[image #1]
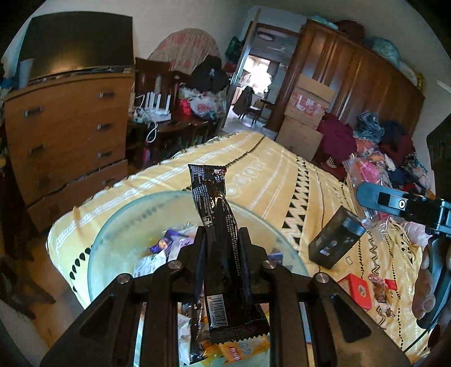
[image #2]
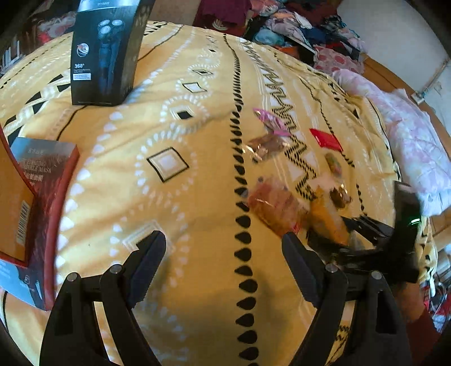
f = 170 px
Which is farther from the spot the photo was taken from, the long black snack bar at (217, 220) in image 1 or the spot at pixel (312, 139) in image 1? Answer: the spot at pixel (312, 139) in image 1
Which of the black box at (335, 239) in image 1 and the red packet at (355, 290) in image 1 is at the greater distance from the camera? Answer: the black box
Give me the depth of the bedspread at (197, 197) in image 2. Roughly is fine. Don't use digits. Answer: eighteen centimetres
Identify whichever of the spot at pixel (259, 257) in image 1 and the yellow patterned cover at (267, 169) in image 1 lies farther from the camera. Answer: the yellow patterned cover at (267, 169) in image 1
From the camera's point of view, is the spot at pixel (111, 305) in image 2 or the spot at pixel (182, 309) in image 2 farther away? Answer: the spot at pixel (182, 309) in image 2
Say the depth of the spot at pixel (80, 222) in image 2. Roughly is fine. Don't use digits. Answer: twelve centimetres
